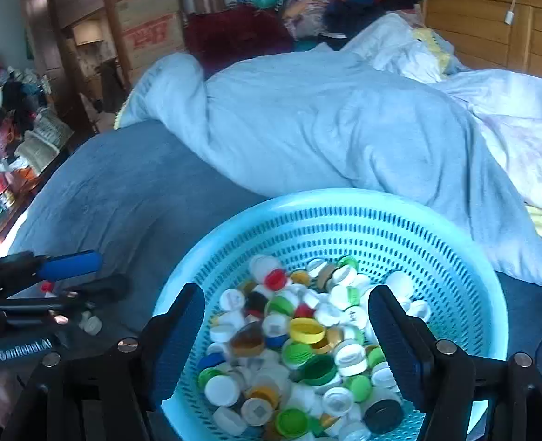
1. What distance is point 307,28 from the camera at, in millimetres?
I'd say 1408 mm.
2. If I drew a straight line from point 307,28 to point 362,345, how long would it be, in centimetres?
It comes to 169.9 cm.
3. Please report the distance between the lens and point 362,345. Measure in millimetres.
Its depth is about 285 mm.
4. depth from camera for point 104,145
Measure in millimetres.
About 1093 mm.
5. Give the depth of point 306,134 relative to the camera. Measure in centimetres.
61.4 cm or so.
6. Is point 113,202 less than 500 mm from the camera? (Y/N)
N
